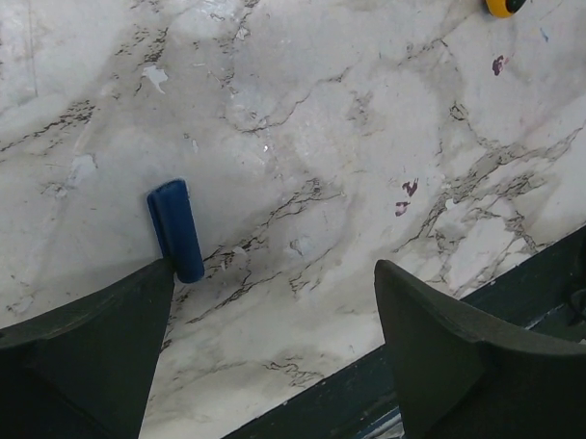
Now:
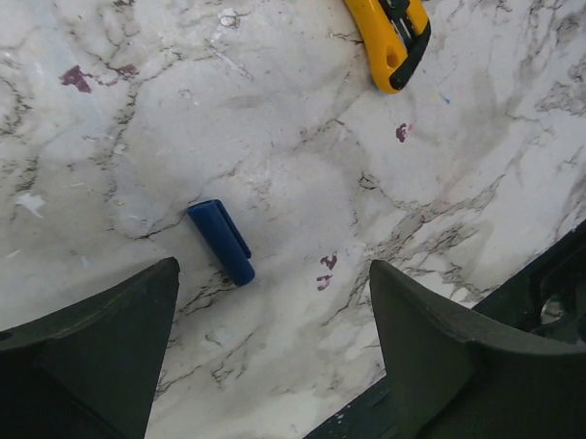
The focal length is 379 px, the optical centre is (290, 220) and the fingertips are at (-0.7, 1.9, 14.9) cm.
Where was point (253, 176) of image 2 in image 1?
[358, 86]
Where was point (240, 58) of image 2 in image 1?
out of view
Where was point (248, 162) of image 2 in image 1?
[355, 70]
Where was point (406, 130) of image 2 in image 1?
[502, 63]
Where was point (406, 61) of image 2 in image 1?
out of view
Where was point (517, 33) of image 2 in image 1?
out of view
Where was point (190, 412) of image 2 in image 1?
[265, 316]
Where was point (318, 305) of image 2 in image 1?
[393, 231]
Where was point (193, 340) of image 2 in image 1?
[278, 245]
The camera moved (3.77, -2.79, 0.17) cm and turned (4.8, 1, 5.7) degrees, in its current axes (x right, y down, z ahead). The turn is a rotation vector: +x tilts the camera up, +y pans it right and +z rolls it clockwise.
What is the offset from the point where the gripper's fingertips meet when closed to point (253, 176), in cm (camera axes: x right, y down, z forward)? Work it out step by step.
Match in image 1: (358, 86)
Lens distortion: small
Without the rotation = (358, 86) rotated by (-4.8, -1, -5.7) degrees = (338, 116)
Parallax in x = 338 − 253 = 85 px
Pixels from centre = 338 − 290 = 48 px
Depth = (focal length × move right − pixels from centre × move ahead) / parallax = (379 × 3.77 − 48 × 0.17) / 85 = (1428.83 − 8.16) / 85 = 1420.67 / 85 = 16.7 cm
Right of the camera = (x − centre x) × depth / focal length = (253 − 290) × 16.7 / 379 = -1.6 cm
Down from the camera = (y − centre y) × depth / focal length = (176 − 220) × 16.7 / 379 = -1.9 cm
From the fingertips = (right, down, depth) − fingertips = (-1.6, -1.9, 16.7) − (-0.7, 1.9, 14.9) = (-0.9, -3.8, 1.8) cm
Is that point where the fingertips would close? no
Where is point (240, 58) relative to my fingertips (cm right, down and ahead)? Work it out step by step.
Match in image 1: out of view, so can't triangulate
Depth ≈ 15.5 cm
Right of the camera = (x − centre x) × depth / focal length = (240 − 290) × 15.5 / 379 = -2.0 cm
Down from the camera = (y − centre y) × depth / focal length = (58 − 220) × 15.5 / 379 = -6.6 cm
From the fingertips = (right, down, depth) − fingertips = (-2.0, -6.6, 15.5) − (-0.7, 1.9, 14.9) = (-1.3, -8.5, 0.6) cm
Is that point where the fingertips would close? no
